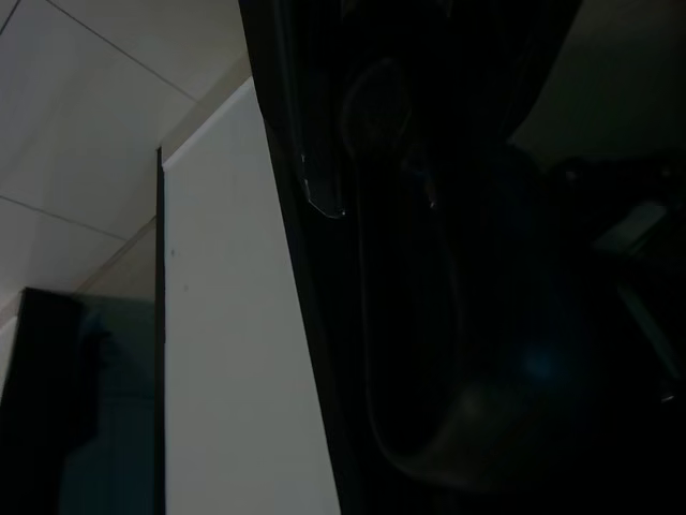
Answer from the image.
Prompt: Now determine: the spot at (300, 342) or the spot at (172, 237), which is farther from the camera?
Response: The spot at (172, 237)

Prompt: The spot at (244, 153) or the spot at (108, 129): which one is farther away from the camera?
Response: The spot at (108, 129)

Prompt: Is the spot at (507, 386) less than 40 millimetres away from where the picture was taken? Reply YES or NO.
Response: NO

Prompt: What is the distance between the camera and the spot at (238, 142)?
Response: ~793 millimetres

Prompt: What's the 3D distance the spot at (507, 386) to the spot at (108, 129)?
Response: ~1076 millimetres

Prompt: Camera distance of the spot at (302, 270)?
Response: ~569 millimetres

